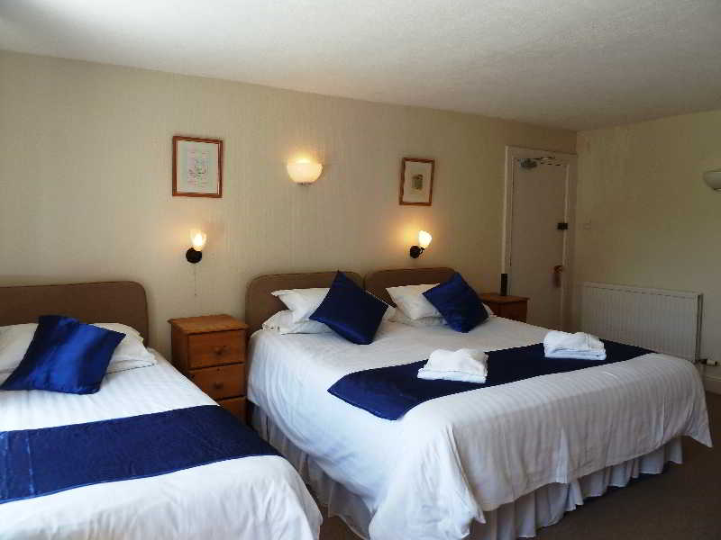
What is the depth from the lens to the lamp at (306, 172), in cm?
381.9
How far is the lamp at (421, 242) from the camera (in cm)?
431.2
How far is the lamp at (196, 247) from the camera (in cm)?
344.3
